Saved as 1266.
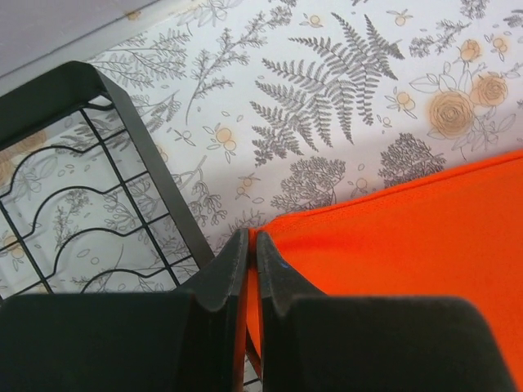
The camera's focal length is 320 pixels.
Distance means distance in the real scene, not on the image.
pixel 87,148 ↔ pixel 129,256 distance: 3.7 inches.
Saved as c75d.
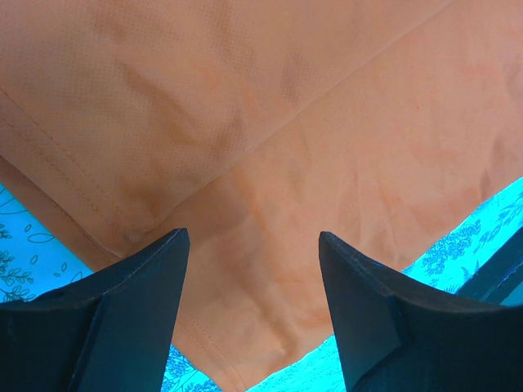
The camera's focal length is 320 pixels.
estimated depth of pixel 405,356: 2.5 inches.
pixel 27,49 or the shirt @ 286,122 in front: Pixel 27,49.
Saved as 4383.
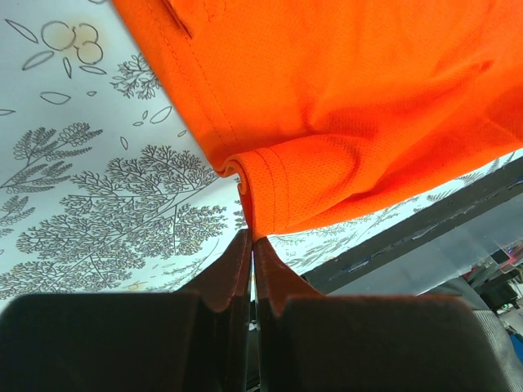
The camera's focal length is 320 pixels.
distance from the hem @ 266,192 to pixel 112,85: 2.9 inches.
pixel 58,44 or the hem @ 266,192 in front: Pixel 58,44.
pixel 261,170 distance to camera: 5.4 inches.
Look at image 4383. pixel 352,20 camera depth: 5.3 inches.
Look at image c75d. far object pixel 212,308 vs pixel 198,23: Pixel 212,308.
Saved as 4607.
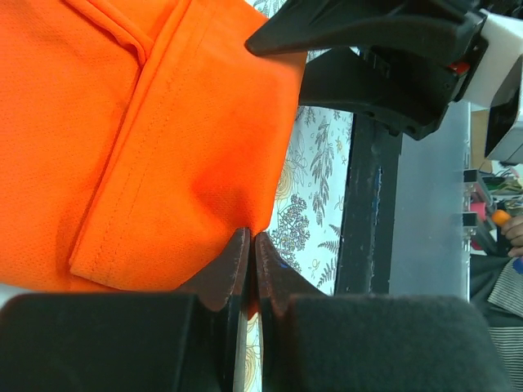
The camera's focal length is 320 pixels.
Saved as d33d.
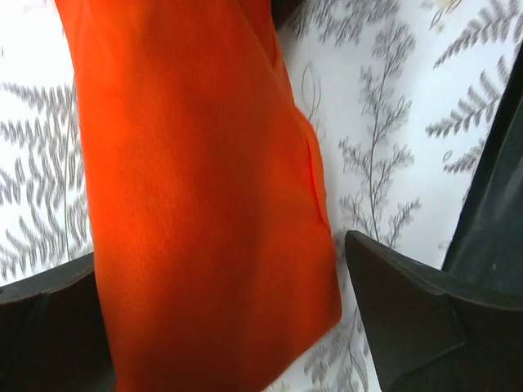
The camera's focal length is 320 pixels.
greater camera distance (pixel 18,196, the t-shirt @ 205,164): Pixel 18,196.
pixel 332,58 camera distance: 5.4 inches.
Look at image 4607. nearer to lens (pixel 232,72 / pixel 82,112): Pixel 82,112.
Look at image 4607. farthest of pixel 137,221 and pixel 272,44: Pixel 272,44.
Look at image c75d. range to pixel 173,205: 6.0 inches.
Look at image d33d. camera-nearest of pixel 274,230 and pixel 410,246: Pixel 274,230.
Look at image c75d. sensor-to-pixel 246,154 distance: 6.6 inches.
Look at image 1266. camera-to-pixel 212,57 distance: 10.4 inches.
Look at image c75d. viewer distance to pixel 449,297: 2.9 inches.
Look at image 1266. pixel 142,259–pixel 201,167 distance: 3.5 inches.
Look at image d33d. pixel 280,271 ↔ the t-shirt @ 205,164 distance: 1.8 inches.
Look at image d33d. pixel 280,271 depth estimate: 4.1 inches.
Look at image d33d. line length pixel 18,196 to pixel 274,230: 5.0 inches.
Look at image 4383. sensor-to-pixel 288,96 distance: 6.0 inches.
